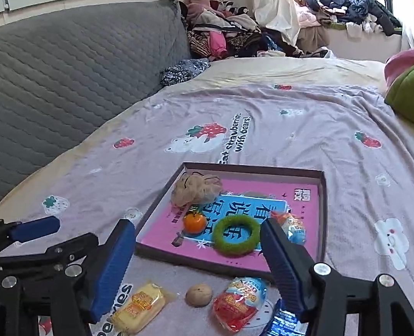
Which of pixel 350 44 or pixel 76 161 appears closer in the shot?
pixel 76 161

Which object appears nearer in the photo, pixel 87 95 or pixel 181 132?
pixel 181 132

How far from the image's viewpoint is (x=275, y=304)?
10.23 inches

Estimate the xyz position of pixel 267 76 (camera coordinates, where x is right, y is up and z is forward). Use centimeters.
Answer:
(30.9, 45.9, 111.2)

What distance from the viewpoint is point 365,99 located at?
66.0 centimetres

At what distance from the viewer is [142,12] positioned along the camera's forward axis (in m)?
1.246

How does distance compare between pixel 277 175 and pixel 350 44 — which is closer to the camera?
pixel 277 175

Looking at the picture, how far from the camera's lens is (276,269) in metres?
0.097

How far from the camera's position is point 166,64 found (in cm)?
140.2

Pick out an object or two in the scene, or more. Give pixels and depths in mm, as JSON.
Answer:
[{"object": "walnut", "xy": [199, 295], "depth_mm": 270}]

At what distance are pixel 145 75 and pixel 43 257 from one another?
1.272m

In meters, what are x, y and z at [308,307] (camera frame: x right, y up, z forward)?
(0.036, -0.049, 0.067)

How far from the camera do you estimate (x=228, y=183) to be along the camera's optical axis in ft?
1.588

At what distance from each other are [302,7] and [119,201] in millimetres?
2727

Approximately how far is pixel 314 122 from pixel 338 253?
41.5cm

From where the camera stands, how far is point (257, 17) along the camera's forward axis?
196.7cm

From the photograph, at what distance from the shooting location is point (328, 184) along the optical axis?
1.385ft

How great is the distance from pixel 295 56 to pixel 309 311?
2.260m
